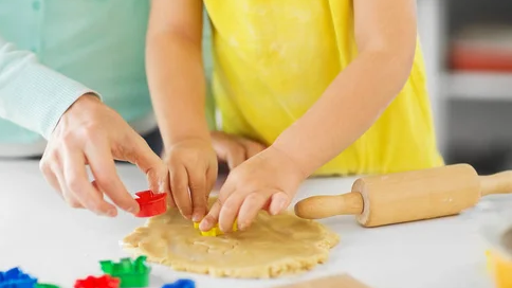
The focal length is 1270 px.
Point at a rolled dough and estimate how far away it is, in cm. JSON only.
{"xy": [235, 247], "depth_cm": 140.1}
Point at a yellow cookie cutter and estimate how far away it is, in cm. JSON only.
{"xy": [215, 230], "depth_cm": 143.8}
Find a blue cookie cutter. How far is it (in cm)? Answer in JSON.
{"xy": [6, 285], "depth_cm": 127.9}
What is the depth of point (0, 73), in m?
1.554
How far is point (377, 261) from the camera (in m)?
1.371
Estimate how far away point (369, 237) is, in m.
1.437
